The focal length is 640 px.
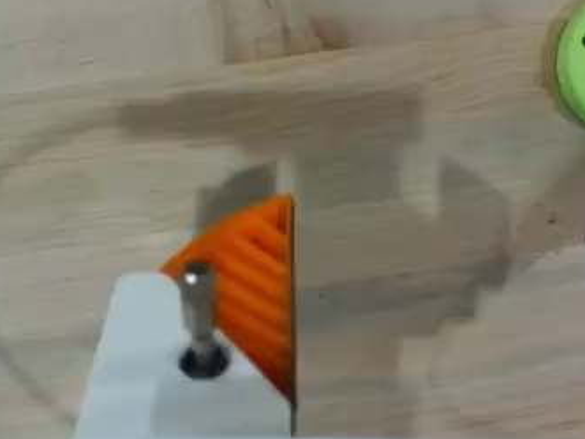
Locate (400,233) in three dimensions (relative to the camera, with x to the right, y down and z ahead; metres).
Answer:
(0.066, 0.009, 0.391)

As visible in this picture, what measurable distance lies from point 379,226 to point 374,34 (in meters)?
0.12

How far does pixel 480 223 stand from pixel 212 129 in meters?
0.17

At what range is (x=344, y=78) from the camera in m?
0.39

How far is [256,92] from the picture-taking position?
38.6 centimetres

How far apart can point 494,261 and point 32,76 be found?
29.8cm

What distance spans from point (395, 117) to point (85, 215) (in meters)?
0.20

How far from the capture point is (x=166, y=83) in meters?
0.38

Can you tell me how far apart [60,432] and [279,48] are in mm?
262

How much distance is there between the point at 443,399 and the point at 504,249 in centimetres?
9.9

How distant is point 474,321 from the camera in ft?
1.29

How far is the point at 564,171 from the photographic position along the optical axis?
399 mm

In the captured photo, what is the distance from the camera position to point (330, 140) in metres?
0.39

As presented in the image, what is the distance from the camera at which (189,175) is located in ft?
1.25

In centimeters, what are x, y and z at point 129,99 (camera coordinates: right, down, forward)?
(-9.7, -7.1, 38.0)

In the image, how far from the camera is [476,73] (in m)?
0.40

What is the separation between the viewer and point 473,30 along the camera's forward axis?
0.40 meters

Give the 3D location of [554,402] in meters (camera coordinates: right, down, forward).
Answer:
(0.162, 0.113, 0.398)
